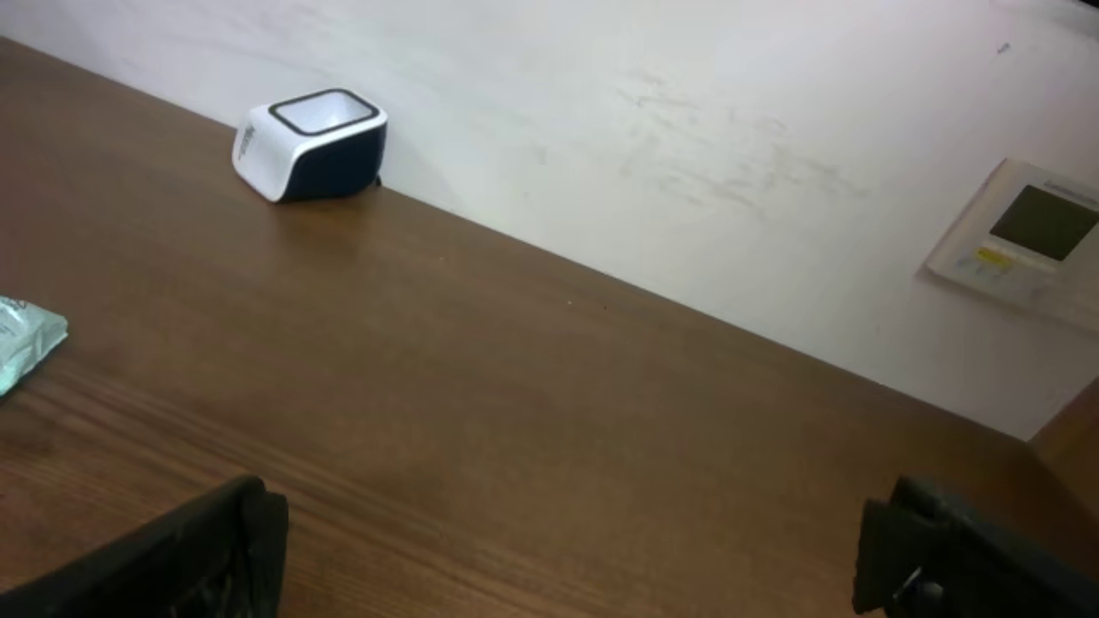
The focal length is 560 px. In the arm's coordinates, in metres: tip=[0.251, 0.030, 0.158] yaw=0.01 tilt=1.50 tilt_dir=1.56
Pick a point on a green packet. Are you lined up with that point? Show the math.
Green packet: pixel (31, 327)
Where the gripper would land if lowered straight down: below the image
Error right in the image ~ -0.216 m
Error up in the image ~ 0.161 m
Image right, in the arm's axes = (cos(yaw), sin(yaw)) = (cos(0.01), sin(0.01)) = (1.000, 0.010)
Image up, in the arm's axes = (-sin(yaw), cos(yaw)) = (-0.010, 1.000)
Move = error right * image right + error up * image up = -0.216 * (1.000, 0.010) + 0.161 * (-0.010, 1.000) = (-0.218, 0.159) m
Goal = tip + move = (0.251, 0.030) + (-0.218, 0.159) = (0.033, 0.189) m
Length of the move = sqrt((-0.218)**2 + 0.159**2) = 0.270 m
Lined up (within 0.02 m)? 0.270 >= 0.02, so no
